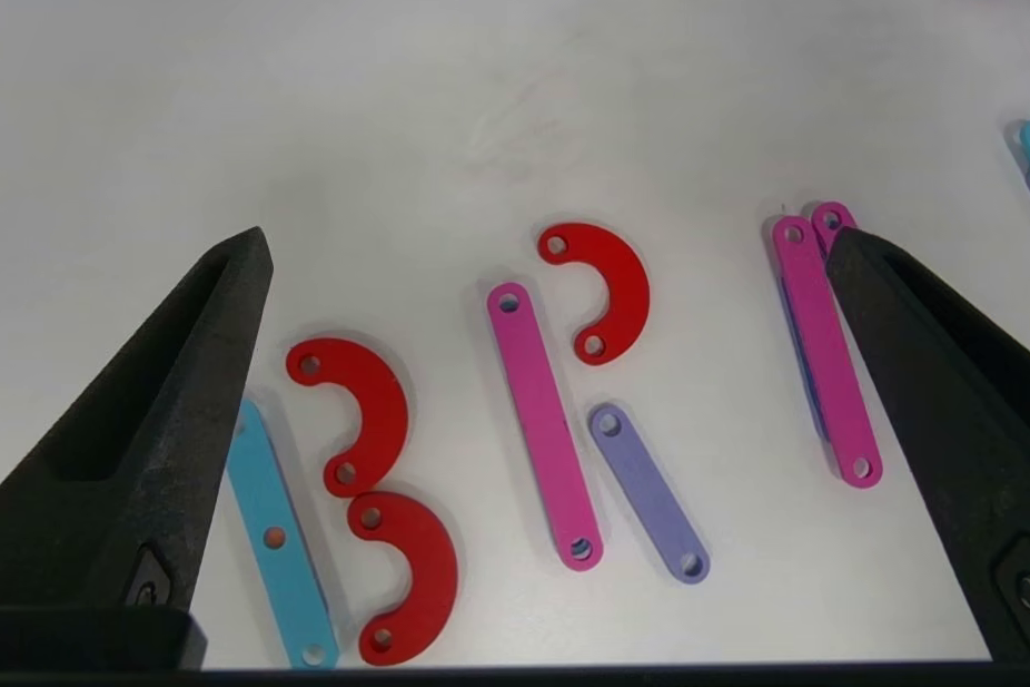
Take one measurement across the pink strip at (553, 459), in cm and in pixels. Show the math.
Actual size ~ 13.2 cm
Edges: (502, 284), (586, 569)
Size in pixels = sqrt((586 - 502)**2 + (569 - 284)**2) = 297 px
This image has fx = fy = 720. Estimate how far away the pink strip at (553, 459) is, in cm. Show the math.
Depth = focal length * actual size / size in pixels = 720 * 13.2 / 297 = 32.0 cm
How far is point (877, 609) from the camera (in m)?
0.328
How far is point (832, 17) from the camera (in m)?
0.381
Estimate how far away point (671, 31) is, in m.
0.372
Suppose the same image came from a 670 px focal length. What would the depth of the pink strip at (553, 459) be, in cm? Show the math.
Depth = focal length * actual size / size in pixels = 670 * 13.2 / 297 = 29.8 cm
